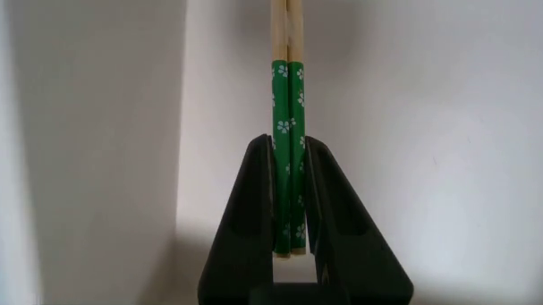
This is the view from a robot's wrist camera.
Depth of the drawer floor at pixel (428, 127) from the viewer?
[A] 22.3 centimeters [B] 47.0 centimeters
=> A
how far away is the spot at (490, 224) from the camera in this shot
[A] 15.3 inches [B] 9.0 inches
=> B
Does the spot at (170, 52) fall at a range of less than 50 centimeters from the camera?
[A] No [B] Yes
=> B
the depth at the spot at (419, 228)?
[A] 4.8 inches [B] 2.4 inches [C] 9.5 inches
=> C
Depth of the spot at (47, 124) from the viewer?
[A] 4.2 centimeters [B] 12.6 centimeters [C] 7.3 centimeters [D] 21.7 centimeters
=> B
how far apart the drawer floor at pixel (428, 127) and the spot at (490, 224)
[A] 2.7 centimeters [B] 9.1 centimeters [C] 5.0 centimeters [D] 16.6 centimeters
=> B
